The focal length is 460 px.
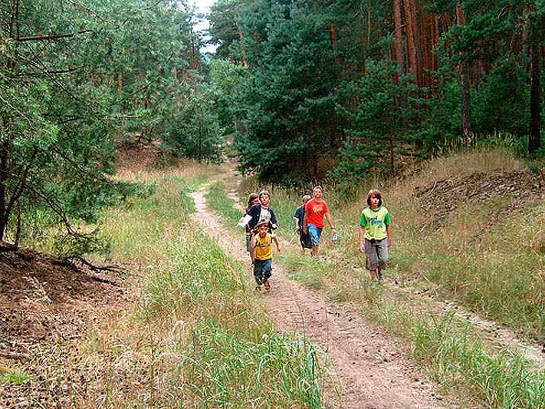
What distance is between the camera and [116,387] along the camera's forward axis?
13.3 feet

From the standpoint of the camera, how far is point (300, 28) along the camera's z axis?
19.0 meters

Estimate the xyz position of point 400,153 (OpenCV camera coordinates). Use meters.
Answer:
(4.40, -1.76, 15.55)

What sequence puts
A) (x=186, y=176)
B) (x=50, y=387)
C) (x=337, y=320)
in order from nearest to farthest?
(x=50, y=387)
(x=337, y=320)
(x=186, y=176)

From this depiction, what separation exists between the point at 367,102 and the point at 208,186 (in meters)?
15.7

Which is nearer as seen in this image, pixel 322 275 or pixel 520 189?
pixel 322 275

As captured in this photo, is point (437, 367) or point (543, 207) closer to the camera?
point (437, 367)

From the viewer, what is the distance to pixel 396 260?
9125 millimetres

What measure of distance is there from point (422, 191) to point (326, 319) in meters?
8.34

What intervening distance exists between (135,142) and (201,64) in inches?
889

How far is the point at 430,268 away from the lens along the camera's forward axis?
26.8 feet

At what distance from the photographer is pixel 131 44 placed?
716 cm

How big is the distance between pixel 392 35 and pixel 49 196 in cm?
1892

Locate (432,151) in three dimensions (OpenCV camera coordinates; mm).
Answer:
(5632, -1858, 15871)

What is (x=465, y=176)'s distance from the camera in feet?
42.1

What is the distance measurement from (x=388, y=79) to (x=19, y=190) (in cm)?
1162

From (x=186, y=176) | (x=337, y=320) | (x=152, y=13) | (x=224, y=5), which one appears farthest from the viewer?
(x=224, y=5)

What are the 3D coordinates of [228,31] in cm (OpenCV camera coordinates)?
(-400, -1566, 4139)

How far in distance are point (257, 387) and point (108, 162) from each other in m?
5.29

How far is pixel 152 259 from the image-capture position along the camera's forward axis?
9.22 m

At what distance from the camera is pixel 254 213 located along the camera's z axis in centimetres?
882

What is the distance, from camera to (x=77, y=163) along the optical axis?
742cm

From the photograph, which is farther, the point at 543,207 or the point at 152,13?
the point at 543,207
